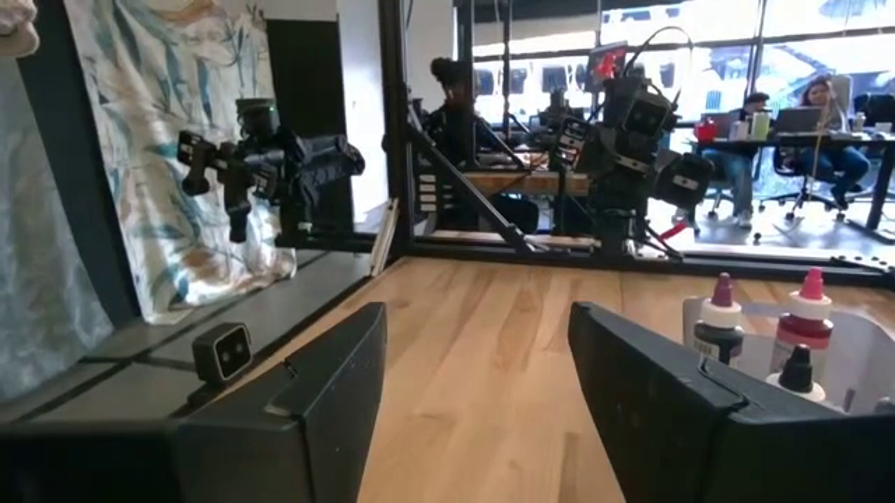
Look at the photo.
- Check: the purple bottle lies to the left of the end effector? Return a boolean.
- false
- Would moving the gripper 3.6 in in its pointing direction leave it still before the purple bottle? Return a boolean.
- true
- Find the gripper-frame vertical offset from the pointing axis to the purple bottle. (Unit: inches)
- 5.0 in down in the wrist view.
